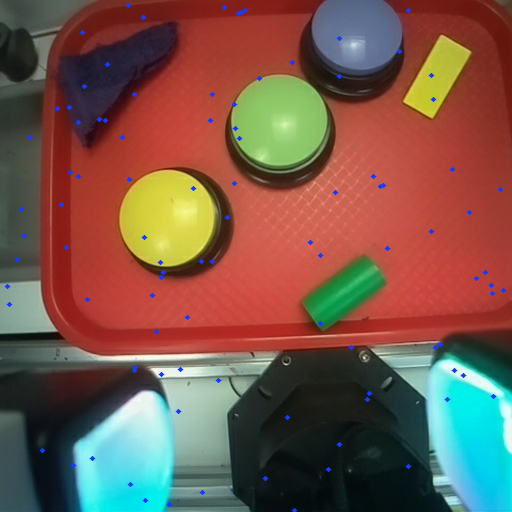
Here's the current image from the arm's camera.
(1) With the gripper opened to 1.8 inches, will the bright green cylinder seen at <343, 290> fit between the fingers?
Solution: yes
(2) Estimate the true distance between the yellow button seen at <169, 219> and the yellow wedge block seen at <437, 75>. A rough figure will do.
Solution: 9 inches
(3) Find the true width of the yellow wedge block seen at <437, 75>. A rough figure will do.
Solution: 1 inch
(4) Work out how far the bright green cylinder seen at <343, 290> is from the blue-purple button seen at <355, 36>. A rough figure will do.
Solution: 8 inches
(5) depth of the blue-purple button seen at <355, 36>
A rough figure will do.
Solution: 10 inches
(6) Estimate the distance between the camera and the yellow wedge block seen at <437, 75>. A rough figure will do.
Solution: 11 inches
